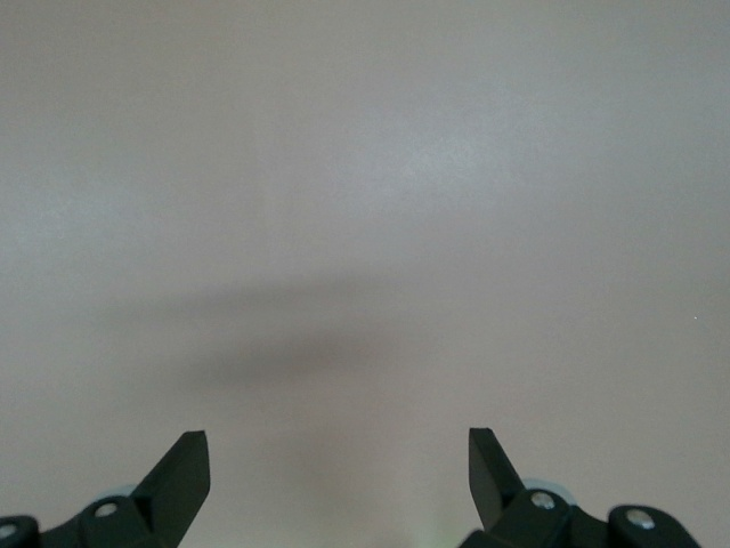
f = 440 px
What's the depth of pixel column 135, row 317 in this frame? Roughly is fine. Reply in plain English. Seen from the camera, pixel column 135, row 317 lies at a depth of 0.63 meters.
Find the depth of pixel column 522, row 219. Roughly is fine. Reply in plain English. The distance from the camera to pixel column 522, row 219 comes out to 0.59 meters.
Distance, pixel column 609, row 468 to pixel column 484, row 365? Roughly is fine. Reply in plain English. Between pixel column 609, row 468 and pixel column 484, row 365, the distance is 0.24 meters.
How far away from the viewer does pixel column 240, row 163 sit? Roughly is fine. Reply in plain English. Along the camera's viewing axis, pixel column 240, row 163 is 0.59 meters out.
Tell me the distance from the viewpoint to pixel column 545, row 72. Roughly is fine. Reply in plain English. The distance from the camera to pixel column 545, row 72 is 0.57 meters.
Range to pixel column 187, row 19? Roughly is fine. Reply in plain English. The range from the camera to pixel column 187, row 19 is 0.57 meters.
